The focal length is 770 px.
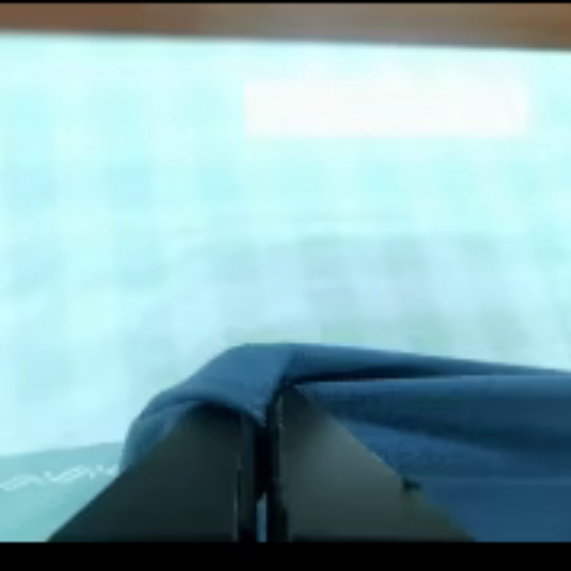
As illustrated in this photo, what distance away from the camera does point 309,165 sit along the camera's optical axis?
2.233 ft

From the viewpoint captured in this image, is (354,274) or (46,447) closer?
(46,447)

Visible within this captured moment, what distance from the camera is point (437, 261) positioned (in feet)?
2.24

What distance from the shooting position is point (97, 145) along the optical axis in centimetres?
62.2

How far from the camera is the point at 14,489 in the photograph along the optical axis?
50.1 cm

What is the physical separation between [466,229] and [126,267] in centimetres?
31.2

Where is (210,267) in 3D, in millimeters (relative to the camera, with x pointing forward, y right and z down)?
(610, -60, -14)

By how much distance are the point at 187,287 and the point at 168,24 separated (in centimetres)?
25.7

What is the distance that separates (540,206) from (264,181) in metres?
0.27

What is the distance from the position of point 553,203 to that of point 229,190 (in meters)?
0.32

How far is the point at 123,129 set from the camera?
63.4cm

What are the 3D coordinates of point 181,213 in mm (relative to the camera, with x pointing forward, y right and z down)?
(621, -84, -58)

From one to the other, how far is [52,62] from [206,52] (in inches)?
5.35

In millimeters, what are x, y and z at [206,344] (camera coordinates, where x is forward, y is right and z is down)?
(587, -60, 45)

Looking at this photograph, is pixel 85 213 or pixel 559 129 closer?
pixel 85 213

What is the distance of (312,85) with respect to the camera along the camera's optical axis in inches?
27.95

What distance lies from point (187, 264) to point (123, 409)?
125 mm

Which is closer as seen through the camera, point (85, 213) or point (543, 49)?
point (85, 213)

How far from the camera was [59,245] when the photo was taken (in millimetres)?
580

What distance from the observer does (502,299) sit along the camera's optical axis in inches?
26.91

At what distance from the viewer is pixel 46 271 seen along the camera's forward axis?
56.9 centimetres
